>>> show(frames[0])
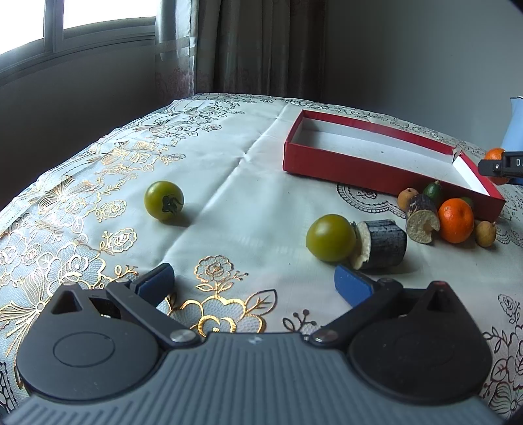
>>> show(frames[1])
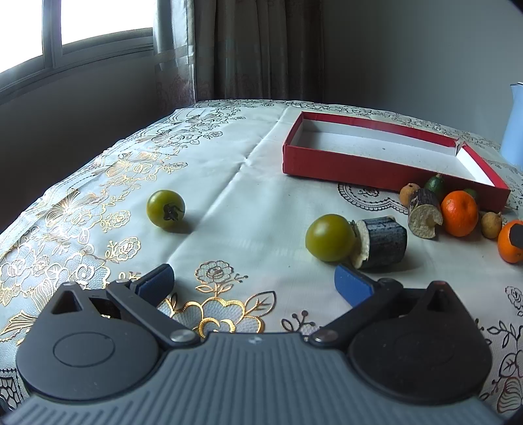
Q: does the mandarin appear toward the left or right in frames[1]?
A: right
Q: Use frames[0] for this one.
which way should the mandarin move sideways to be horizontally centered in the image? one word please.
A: left
